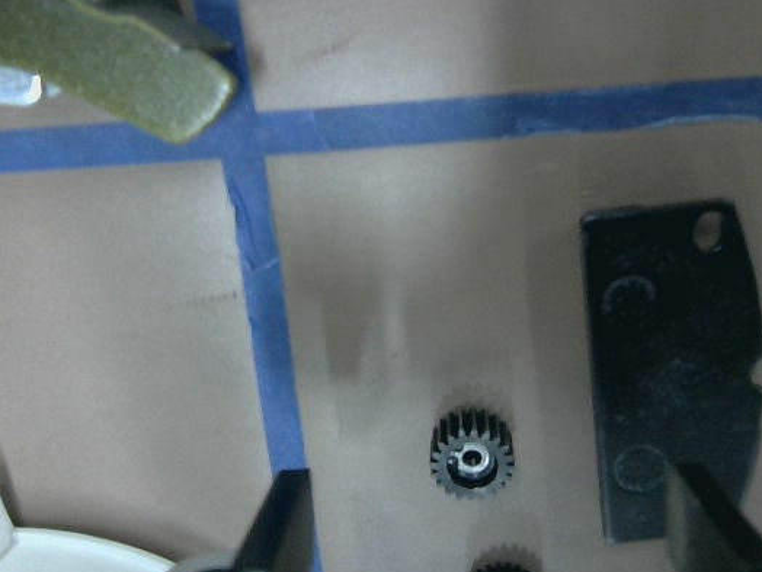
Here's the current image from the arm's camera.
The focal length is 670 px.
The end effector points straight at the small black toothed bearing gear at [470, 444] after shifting 0.3 cm left and 0.6 cm up.
